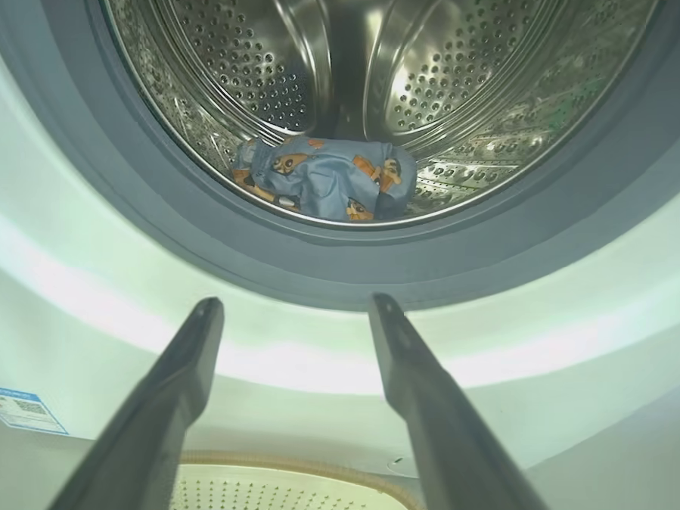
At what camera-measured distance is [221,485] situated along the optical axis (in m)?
0.339

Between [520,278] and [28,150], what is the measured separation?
27.4cm

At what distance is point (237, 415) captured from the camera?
32.0 centimetres

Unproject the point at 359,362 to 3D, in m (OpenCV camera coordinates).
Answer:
(0.015, 0.083, 0.290)

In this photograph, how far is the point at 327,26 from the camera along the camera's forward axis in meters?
0.443

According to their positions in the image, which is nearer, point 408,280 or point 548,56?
point 408,280

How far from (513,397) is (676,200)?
0.586ft

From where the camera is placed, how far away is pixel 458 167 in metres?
0.481

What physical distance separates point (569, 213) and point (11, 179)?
0.979 ft

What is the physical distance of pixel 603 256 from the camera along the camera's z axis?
8.74 inches

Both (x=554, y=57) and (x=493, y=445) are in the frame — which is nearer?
(x=493, y=445)

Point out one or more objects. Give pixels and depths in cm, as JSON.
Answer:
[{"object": "steel drum", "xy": [277, 67], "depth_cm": 47.2}]

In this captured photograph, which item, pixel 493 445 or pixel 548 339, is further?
pixel 548 339

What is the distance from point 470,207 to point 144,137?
22.4cm

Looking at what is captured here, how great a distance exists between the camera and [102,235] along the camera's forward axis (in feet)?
0.647

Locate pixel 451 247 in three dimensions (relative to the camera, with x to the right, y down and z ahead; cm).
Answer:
(7.4, -0.5, 25.3)

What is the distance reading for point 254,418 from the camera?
1.074 ft

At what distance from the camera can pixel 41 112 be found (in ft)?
0.482
